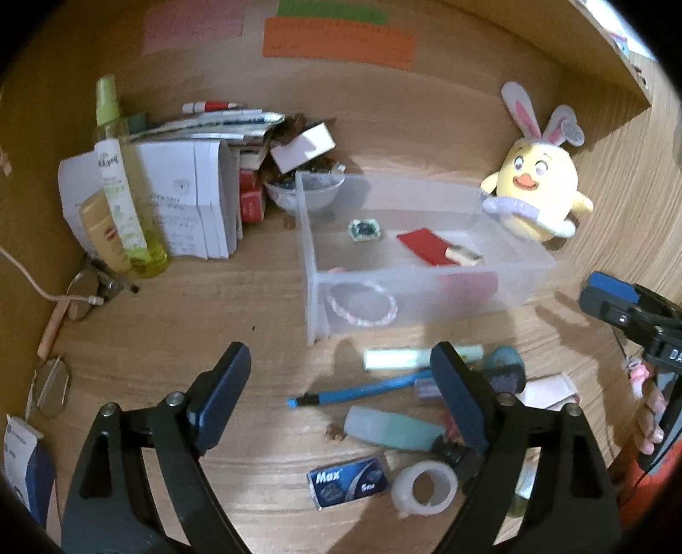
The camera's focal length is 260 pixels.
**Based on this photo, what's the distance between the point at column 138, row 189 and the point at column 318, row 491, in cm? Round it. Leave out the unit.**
29

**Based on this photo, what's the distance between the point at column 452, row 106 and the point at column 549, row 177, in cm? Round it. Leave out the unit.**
19

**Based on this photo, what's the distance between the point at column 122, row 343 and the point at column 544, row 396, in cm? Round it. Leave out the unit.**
39

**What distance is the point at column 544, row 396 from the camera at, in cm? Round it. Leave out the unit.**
17

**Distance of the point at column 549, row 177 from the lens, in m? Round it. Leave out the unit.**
0.28

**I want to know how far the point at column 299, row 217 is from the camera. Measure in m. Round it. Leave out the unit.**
0.21

